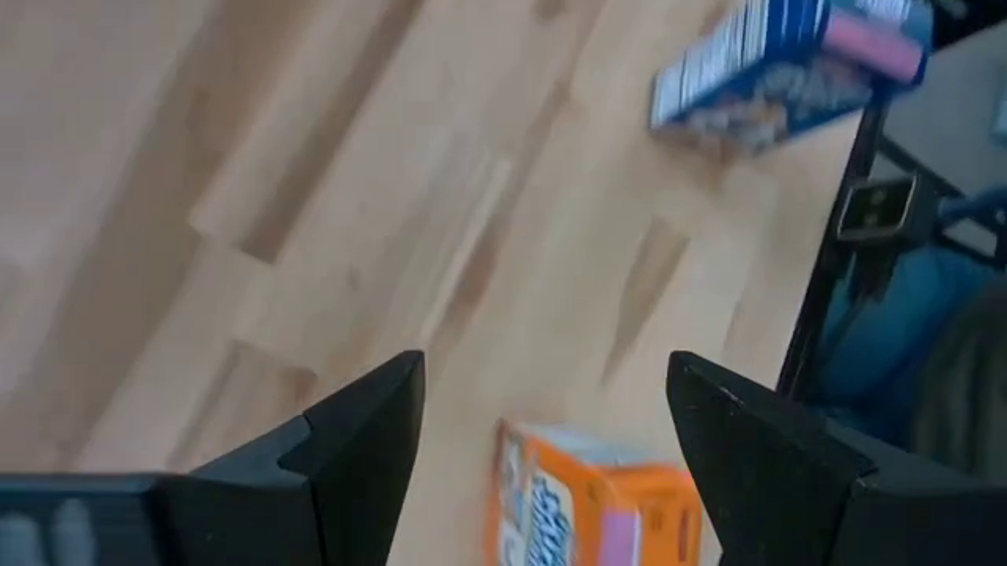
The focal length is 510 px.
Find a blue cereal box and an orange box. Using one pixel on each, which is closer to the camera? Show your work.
Blue cereal box: at (798, 60), depth ~ 23.0 cm
Orange box: at (595, 505), depth ~ 17.7 cm
Compare the depths: 17.7 < 23.0
Closer: orange box
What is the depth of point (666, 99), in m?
0.313
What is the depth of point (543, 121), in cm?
30.8
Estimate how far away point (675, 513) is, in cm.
17.6
